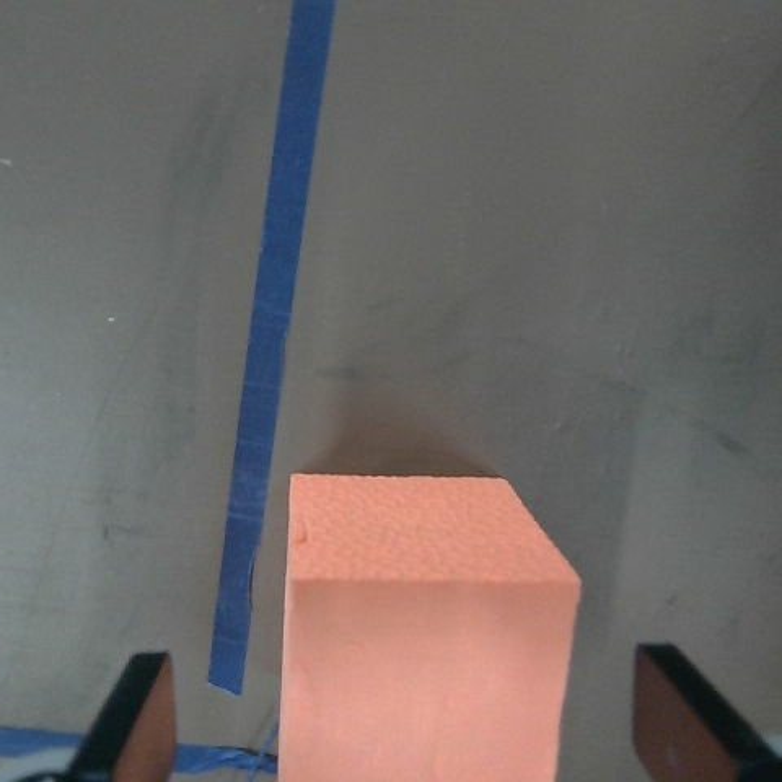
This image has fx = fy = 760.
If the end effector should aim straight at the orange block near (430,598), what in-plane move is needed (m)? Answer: right by 0.006 meters, up by 0.017 meters
